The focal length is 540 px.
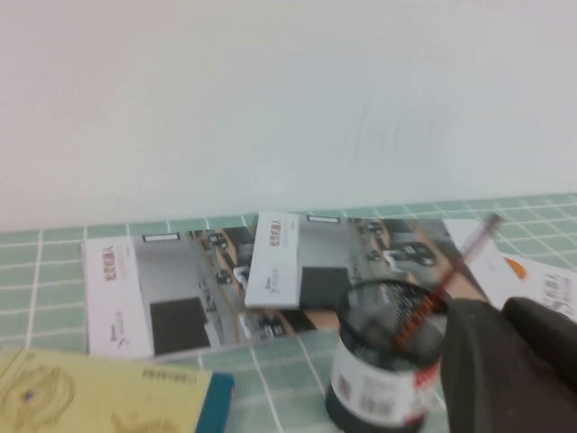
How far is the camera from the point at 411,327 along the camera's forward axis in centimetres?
40.8

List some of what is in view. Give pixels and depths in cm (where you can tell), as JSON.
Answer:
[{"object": "holder", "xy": [379, 383], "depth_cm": 40.6}, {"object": "pen", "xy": [451, 275]}]

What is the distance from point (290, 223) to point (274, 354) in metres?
0.231

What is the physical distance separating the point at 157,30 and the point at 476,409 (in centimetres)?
56.1

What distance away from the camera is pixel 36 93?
0.574m

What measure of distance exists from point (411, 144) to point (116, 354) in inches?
17.98

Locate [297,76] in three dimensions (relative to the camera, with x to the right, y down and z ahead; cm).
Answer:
(1.7, -17.2, 63.7)

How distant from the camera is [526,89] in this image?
727 mm

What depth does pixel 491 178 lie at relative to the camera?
79.4 centimetres

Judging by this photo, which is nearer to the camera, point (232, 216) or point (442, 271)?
point (442, 271)

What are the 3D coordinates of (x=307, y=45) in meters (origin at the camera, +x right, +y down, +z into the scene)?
(0.029, -0.202, 0.621)

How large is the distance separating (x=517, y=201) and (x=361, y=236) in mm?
294

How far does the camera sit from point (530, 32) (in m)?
0.682

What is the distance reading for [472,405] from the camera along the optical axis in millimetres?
90

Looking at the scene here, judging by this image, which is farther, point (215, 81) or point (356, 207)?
point (356, 207)

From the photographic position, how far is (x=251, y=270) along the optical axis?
61.4 centimetres

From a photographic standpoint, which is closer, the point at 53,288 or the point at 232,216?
the point at 53,288

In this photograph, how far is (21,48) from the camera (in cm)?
54.6
